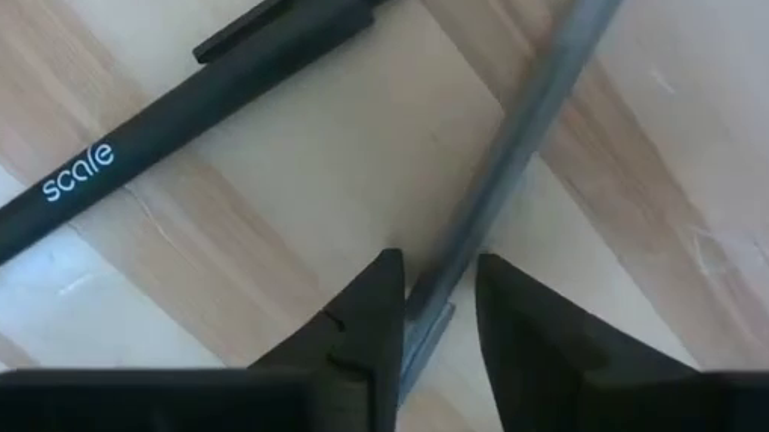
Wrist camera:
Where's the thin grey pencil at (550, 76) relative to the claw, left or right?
Right.
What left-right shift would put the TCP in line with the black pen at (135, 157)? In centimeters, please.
Left by 5.9 centimetres.
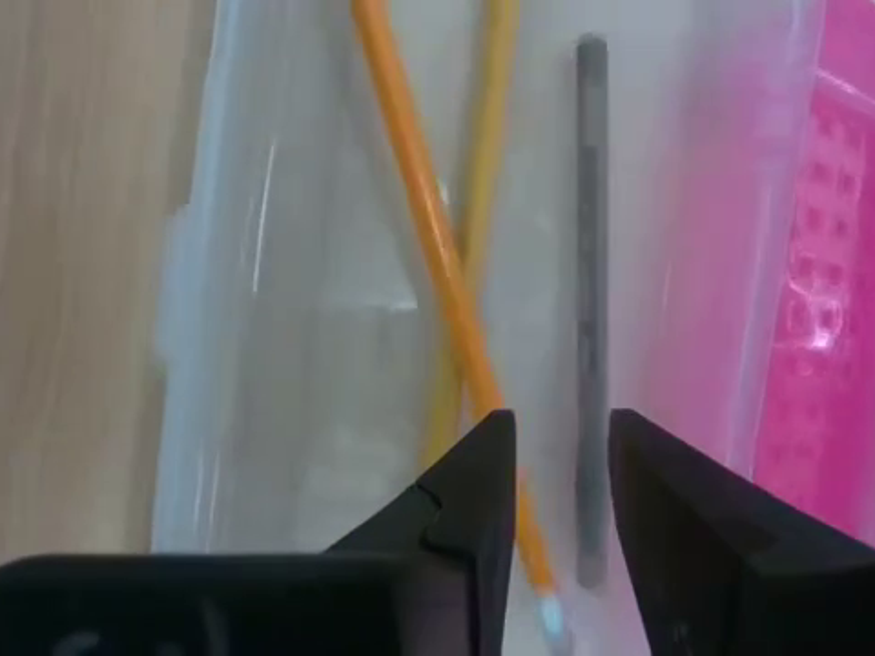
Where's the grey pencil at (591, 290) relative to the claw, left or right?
Right.
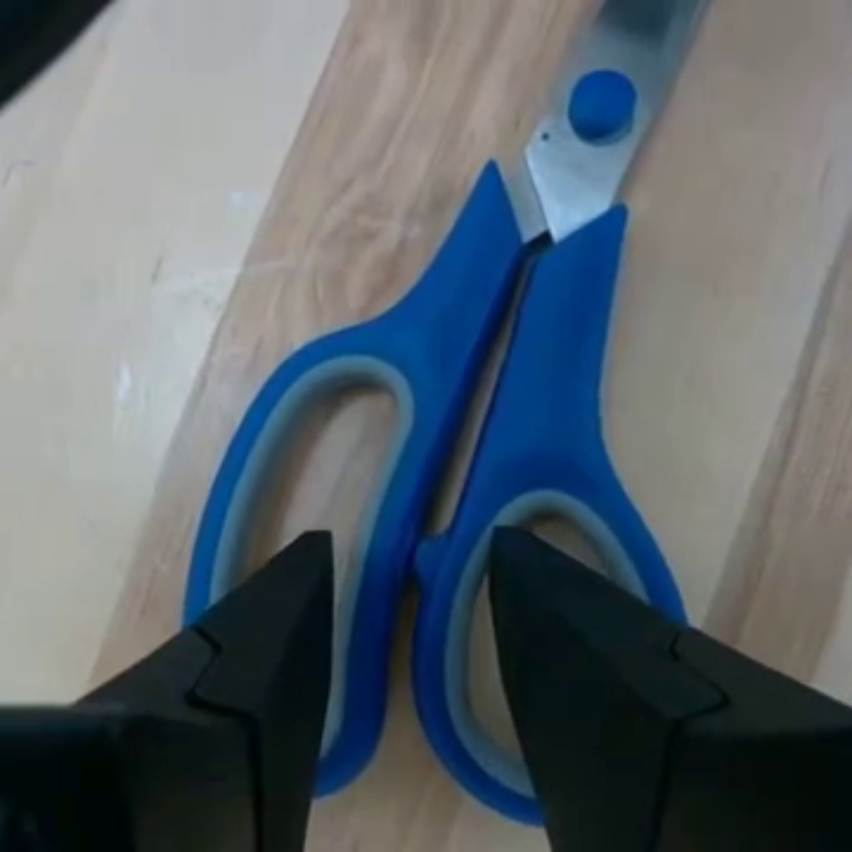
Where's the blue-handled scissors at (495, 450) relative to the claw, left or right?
Right.
